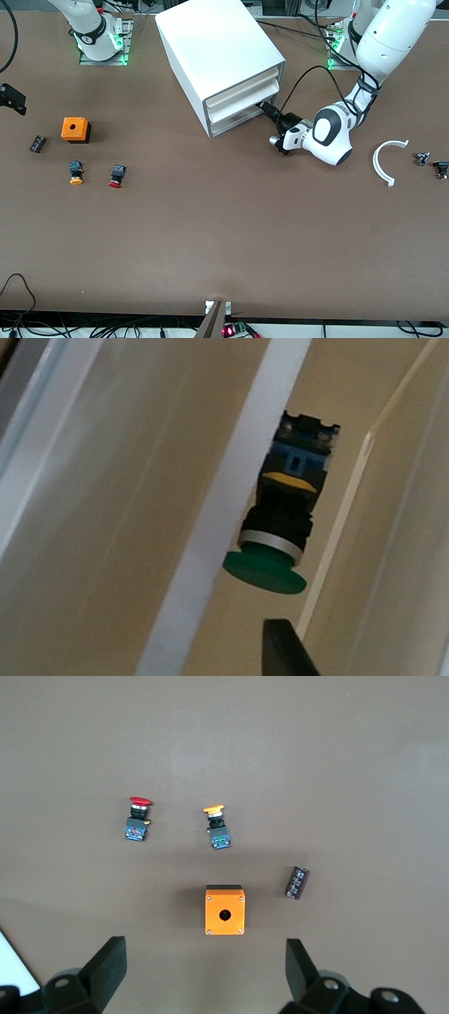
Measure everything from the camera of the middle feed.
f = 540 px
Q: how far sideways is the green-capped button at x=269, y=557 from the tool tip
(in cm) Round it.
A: That's 6 cm to the right.
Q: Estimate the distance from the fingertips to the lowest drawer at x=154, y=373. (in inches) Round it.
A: The fingertips are 5 in from the lowest drawer at x=154, y=373.
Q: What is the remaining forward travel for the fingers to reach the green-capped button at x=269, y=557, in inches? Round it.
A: That'd be 3 in.
